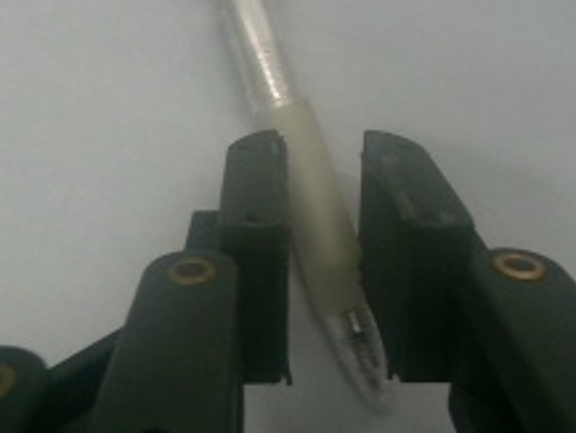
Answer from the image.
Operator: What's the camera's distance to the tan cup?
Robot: Not in this picture.
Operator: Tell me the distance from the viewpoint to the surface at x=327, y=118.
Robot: 4.6 inches.
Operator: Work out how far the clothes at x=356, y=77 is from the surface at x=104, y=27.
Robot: No clothes in view.
